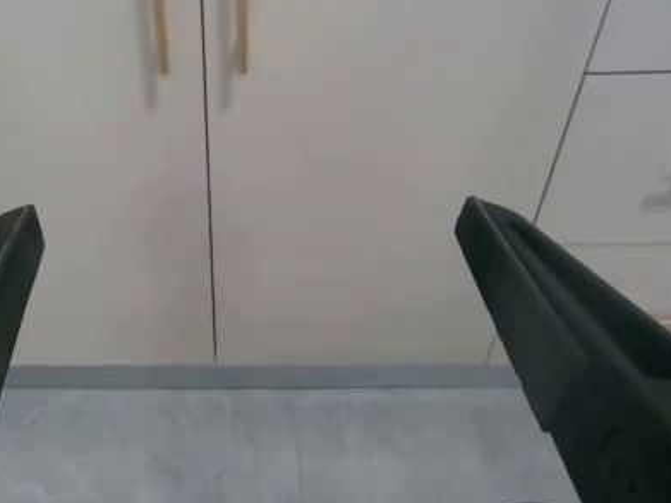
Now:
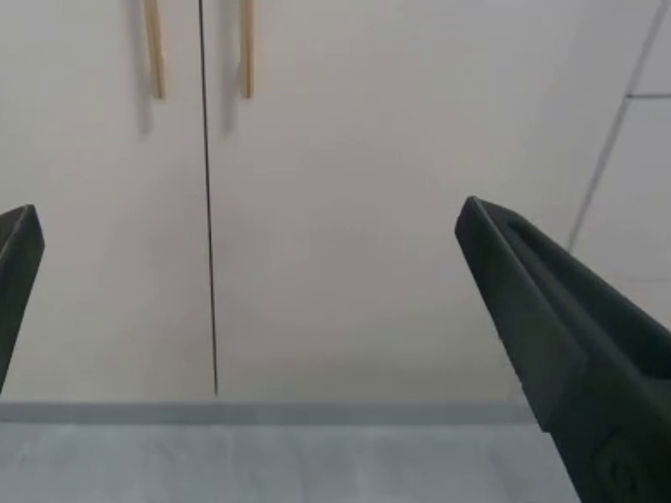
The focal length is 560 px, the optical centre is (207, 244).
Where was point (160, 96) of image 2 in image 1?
[165, 72]
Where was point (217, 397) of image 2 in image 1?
[216, 359]
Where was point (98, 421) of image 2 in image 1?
[104, 388]
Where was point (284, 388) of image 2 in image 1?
[278, 352]
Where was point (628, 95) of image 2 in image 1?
[586, 72]
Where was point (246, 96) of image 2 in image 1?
[242, 72]
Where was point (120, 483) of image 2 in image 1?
[126, 443]
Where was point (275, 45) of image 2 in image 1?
[268, 26]
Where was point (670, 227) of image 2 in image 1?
[629, 195]
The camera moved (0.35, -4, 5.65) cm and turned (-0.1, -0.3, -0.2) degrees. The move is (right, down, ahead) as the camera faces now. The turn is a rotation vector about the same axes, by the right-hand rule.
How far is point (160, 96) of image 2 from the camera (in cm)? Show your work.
Match in image 1: (165, 72)
Lens distortion: small
With the camera's turn undone = (165, 72) rotated by (0.1, 0.3, 0.2) degrees = (169, 71)
Disparity in y = 71 − 96 = -25 px
Pixels from centre = 71 − 244 = -173 px
Depth = (focal length × move down − pixels from centre × move ahead) / disparity = (560 × (-4) − (-173) × 5.65) / (-25) = (-2240 − (-977.45)) / (-25) = -1262.55 / (-25) = 50.5 cm
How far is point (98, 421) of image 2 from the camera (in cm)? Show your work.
Match in image 1: (104, 388)
Lens distortion: small
With the camera's turn undone = (104, 388) rotated by (0.1, 0.3, 0.2) degrees = (107, 386)
Disparity in y = 386 − 421 = -35 px
Pixels from centre = 386 − 244 = 142 px
Depth = (focal length × move down − pixels from centre × move ahead) / disparity = (560 × (-4) − 142 × 5.65) / (-35) = (-2240 − 802.3) / (-35) = -3042.3 / (-35) = 86.9 cm
